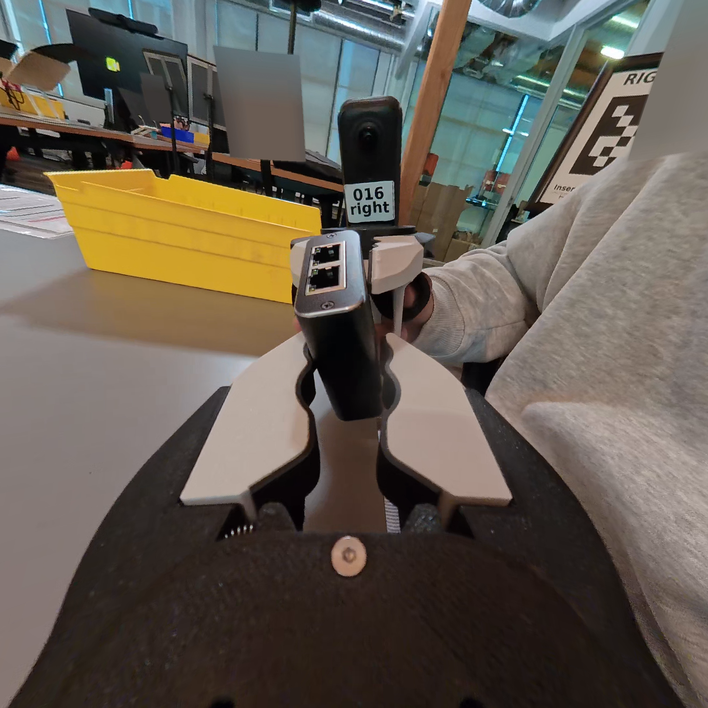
Q1. What's the straight distance from the spot at pixel (122, 211) over to the spot at pixel (481, 438)? I need it in cm. Round it.
A1. 42 cm

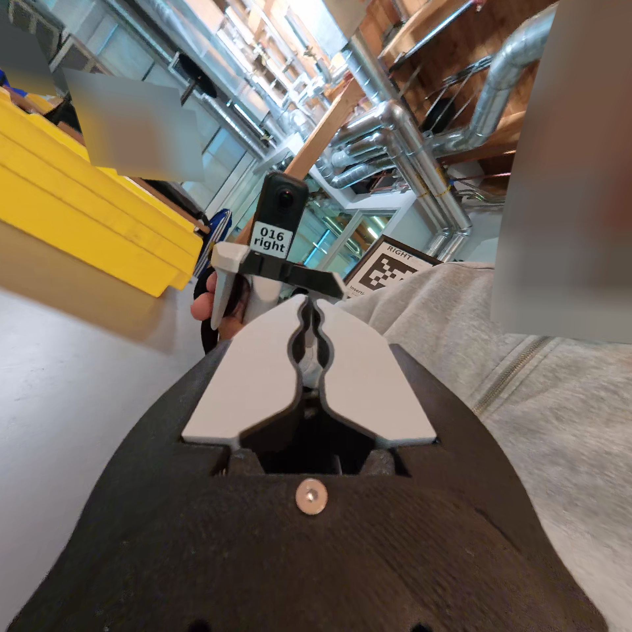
Q2. What's the straight distance from the spot at pixel (631, 501) over to the spot at pixel (445, 185)? I need it in cm. Round it.
A2. 301 cm

